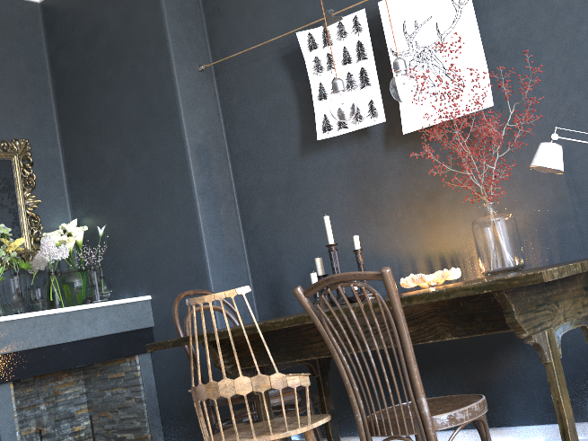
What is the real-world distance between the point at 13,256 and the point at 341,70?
212cm

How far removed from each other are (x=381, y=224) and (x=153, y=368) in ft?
5.17

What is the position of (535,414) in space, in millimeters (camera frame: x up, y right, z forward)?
(-817, 1020, 3377)

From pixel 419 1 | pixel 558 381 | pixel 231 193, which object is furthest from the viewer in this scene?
pixel 231 193

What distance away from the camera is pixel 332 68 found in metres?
3.86

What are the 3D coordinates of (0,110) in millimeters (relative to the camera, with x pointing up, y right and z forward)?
(650, -1724, 4695)

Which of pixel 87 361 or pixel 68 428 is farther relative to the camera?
pixel 68 428

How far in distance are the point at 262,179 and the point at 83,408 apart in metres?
1.70

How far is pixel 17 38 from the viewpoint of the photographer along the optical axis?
488 centimetres

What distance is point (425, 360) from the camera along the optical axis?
3.71 metres

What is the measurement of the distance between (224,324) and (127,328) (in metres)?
0.55

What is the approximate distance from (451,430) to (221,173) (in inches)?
71.3

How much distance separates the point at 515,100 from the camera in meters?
3.37

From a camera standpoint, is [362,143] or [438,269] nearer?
[438,269]

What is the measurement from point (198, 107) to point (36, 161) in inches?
45.1

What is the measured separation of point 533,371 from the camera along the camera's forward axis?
3.37 meters

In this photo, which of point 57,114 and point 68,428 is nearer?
point 68,428

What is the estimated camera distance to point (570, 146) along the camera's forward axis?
3.23m

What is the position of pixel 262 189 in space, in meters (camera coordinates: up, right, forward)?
(0.17, -0.17, 4.31)

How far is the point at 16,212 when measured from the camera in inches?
182

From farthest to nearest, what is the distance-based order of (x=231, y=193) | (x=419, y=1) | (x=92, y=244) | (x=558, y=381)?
(x=92, y=244) → (x=231, y=193) → (x=419, y=1) → (x=558, y=381)

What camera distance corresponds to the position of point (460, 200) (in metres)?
3.56

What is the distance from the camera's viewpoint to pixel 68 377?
463 centimetres
